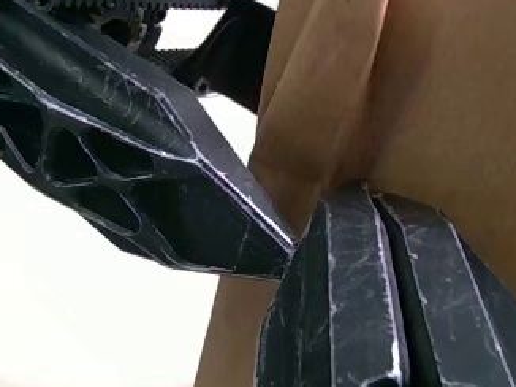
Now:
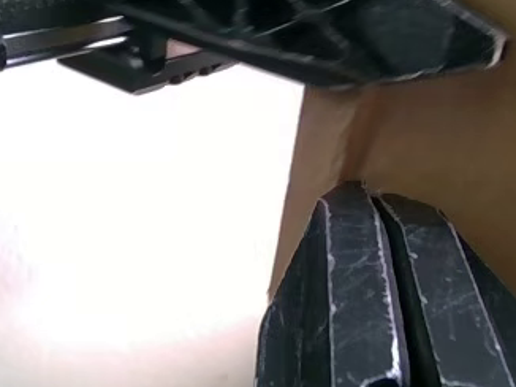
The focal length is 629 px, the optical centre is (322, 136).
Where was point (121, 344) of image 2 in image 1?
[57, 365]
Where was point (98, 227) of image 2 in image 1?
[50, 235]
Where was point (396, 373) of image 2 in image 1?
on the gripper
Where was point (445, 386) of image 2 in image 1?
on the gripper
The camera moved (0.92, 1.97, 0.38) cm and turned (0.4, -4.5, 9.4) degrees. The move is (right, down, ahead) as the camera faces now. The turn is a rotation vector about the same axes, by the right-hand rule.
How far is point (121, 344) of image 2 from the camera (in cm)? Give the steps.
Match in image 1: (57, 365)
Lens distortion: small
Without the rotation = (57, 365) rotated by (-0.4, 4.5, -9.4) degrees = (152, 399)
Shift in y = 399 - 344 = 55 px
Pixels from centre = 399 - 136 = 263 px
Depth = (focal length * move down - pixels from centre * move ahead) / shift = (629 * 1.97 - 263 * 0.38) / 55 = (1239.13 - 99.94) / 55 = 1139.19 / 55 = 20.7 cm
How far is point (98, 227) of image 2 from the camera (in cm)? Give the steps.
Match in image 1: (50, 235)
Lens distortion: small
Without the rotation = (50, 235) rotated by (-0.4, 4.5, -9.4) degrees = (126, 275)
Shift in y = 275 - 227 = 48 px
Pixels from centre = 275 - 136 = 139 px
Depth = (focal length * move down - pixels from centre * move ahead) / shift = (629 * 1.97 - 139 * 0.38) / 48 = (1239.13 - 52.82) / 48 = 1186.31 / 48 = 24.7 cm
